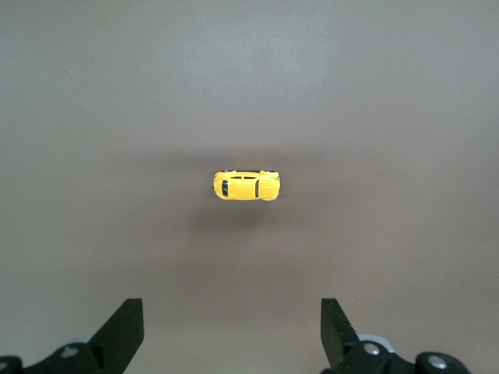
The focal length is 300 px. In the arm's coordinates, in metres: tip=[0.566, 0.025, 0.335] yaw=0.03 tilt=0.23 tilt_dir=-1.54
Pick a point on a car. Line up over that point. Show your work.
Car: at (232, 185)
Where the gripper would land: (245, 163)
Offset right in the picture ≈ -0.019 m
Offset up in the picture ≈ -0.025 m
Picture right, in the arm's axes = (cos(yaw), sin(yaw)) = (cos(0.03), sin(0.03)) = (1.000, 0.030)
Picture up, in the arm's axes = (-sin(yaw), cos(yaw)) = (-0.030, 1.000)
Move = offset right × picture right + offset up × picture up = -0.019 × (1.000, 0.030) + (-0.025) × (-0.030, 1.000) = (-0.018, -0.026) m
Goal = tip + move = (0.566, 0.025) + (-0.018, -0.026) = (0.548, -0.001) m
Distance to move = √((-0.018)² + (-0.026)²) = 0.032 m
Lined up already (within 0.02 m)? 0.032 ≥ 0.02, so no
